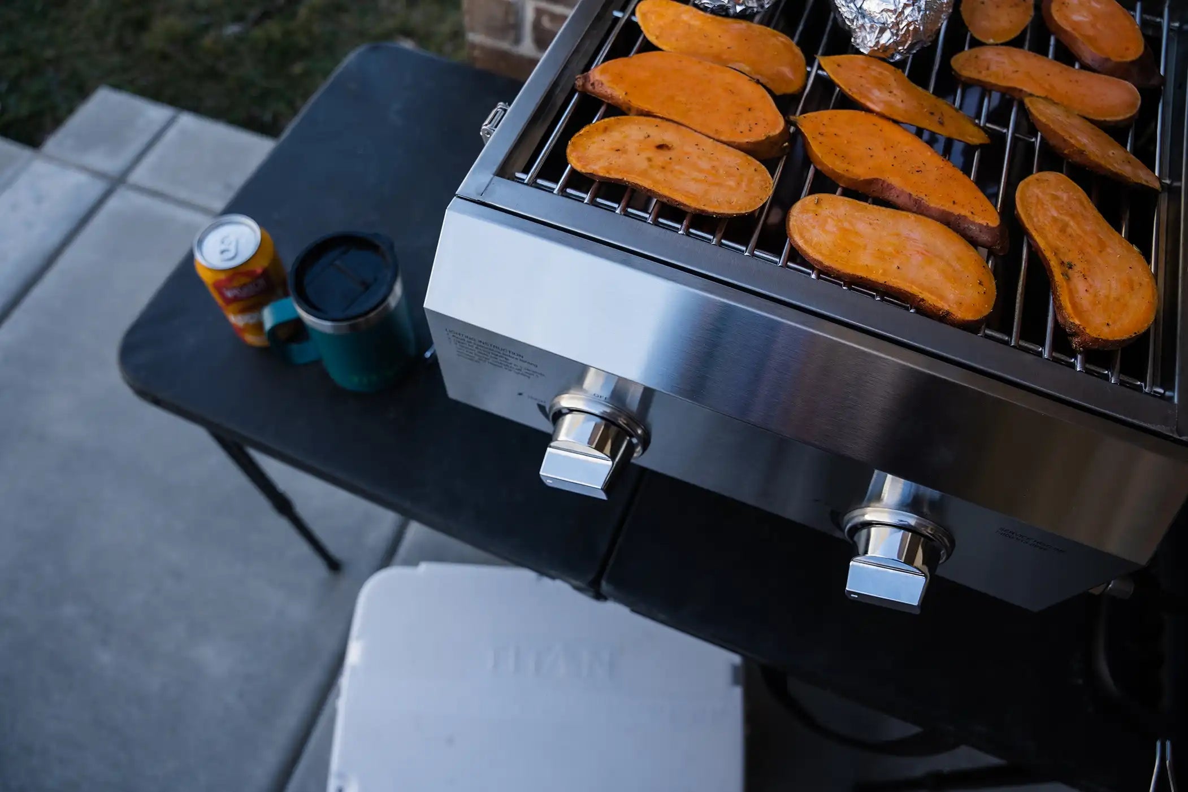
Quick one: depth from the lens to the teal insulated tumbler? 32.9 inches
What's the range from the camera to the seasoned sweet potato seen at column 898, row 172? 29.2 inches
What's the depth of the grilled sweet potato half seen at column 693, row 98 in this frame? 30.2 inches
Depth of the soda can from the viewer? 33.8 inches
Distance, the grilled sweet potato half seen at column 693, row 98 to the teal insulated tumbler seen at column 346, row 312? 11.4 inches
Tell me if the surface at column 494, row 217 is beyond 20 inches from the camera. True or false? true
